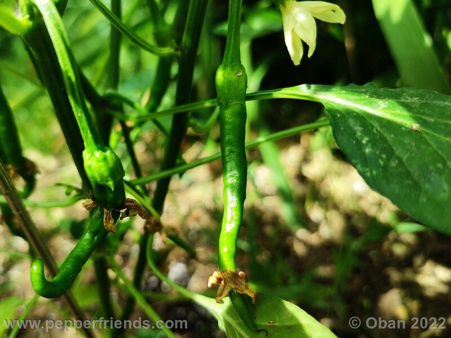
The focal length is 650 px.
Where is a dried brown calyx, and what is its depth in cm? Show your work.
Location: (230, 284)
Opposite edges: (208, 279), (256, 292)
Size in the image = √((256 - 208)² + (292 - 279)²) = 50 px
Real size ≈ 1.2 cm
Distance from the camera = focal length × real size / size in the image = 650 × 1.2 / 50 = 15.6 cm
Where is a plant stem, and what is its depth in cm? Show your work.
Location: (213, 102)
Opposite edges: (112, 112), (312, 92)
Size in the image = √((312 - 112)² + (112 - 92)²) = 201 px
Real size ≈ 5.2 cm
Distance from the camera = focal length × real size / size in the image = 650 × 5.2 / 201 = 16.8 cm
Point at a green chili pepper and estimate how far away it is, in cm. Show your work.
Location: (69, 262)
Opposite edges: (39, 293), (102, 210)
Size in the image = √((102 - 39)² + (293 - 210)²) = 104 px
Real size ≈ 2.4 cm
Distance from the camera = focal length × real size / size in the image = 650 × 2.4 / 104 = 15.0 cm
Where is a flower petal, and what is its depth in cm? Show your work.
Location: (306, 29)
Opposite edges: (300, 8), (312, 54)
Size in the image = √((312 - 300)² + (54 - 8)²) = 48 px
Real size ≈ 1.3 cm
Distance from the camera = focal length × real size / size in the image = 650 × 1.3 / 48 = 17.6 cm
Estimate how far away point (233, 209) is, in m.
0.156
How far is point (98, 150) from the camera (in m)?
0.154
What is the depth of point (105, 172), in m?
0.152
